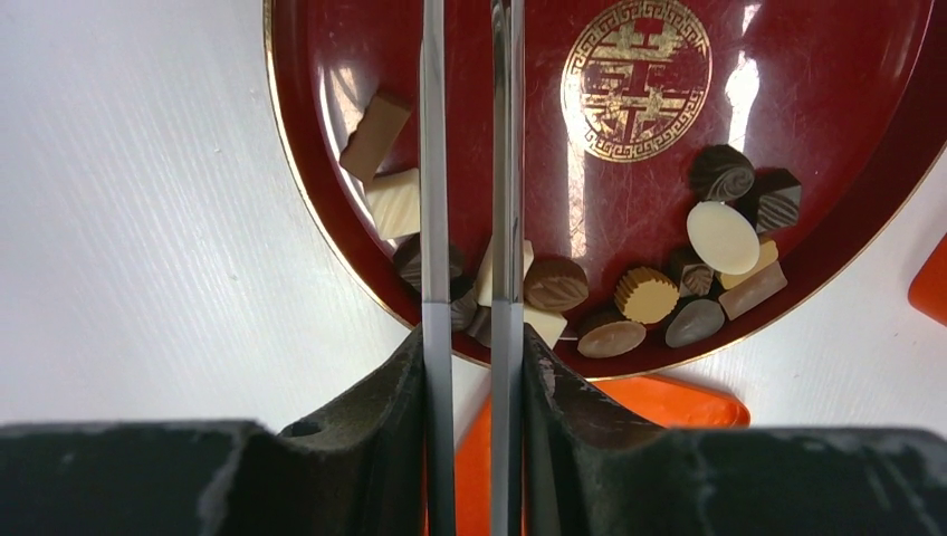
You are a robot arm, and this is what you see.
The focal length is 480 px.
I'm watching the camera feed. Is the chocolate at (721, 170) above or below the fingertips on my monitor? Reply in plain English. In the picture, the chocolate at (721, 170) is above the fingertips.
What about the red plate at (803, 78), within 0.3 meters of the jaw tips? Yes.
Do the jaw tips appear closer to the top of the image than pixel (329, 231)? No.
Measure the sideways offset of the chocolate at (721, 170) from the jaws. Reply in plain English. Should be 0.116 meters right.
